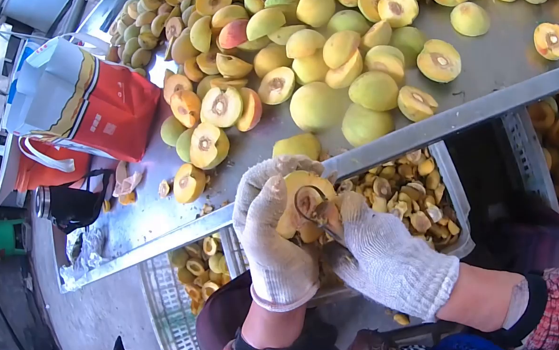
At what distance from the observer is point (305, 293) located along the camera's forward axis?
0.233 metres

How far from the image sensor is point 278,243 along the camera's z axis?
226 millimetres

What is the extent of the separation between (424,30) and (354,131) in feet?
0.702

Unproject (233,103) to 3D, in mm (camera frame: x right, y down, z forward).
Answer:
(-68, -102, 408)

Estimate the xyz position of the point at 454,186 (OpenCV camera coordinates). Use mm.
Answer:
(278, 17, 401)

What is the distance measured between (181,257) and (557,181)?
3.240ft

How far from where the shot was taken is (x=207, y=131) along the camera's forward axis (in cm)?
43.4

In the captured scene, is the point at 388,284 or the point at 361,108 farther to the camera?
the point at 361,108

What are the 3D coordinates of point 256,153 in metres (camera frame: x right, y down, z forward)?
(-0.036, -0.033, 0.442)

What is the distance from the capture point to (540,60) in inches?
10.57

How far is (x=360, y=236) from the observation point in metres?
0.225

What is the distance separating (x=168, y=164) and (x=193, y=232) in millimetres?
184

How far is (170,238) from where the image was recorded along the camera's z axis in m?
0.434

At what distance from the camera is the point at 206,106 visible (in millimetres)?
424

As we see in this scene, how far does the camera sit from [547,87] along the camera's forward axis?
0.716 ft

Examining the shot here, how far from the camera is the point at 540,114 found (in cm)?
37.3

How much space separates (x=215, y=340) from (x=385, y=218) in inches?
11.16

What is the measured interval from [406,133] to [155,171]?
47.2cm

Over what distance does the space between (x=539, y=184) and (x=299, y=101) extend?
445mm
